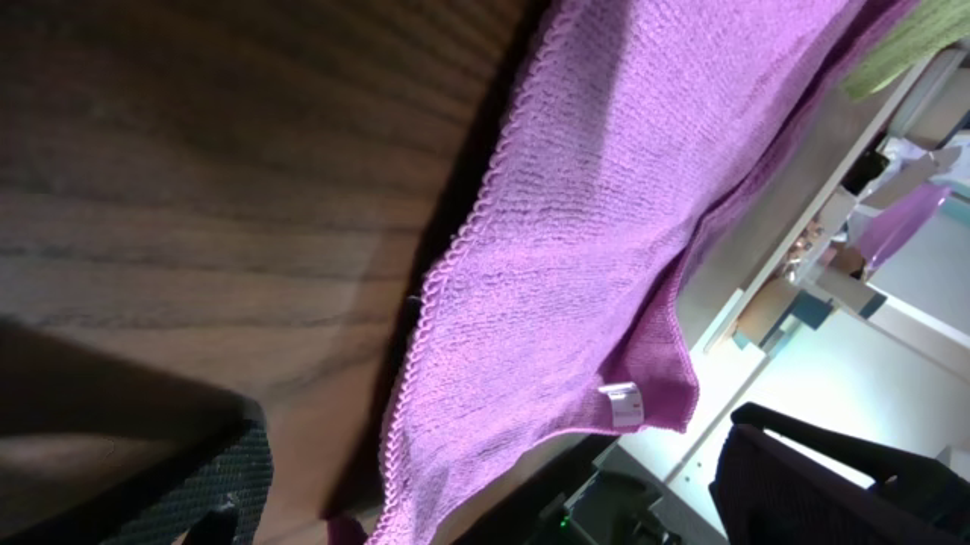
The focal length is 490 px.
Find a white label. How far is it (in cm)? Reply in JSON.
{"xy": [625, 392], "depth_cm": 28.2}
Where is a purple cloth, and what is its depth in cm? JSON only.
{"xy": [672, 85], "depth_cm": 14.2}
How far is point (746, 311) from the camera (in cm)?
116.8
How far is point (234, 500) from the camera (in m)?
0.084
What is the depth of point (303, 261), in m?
0.083
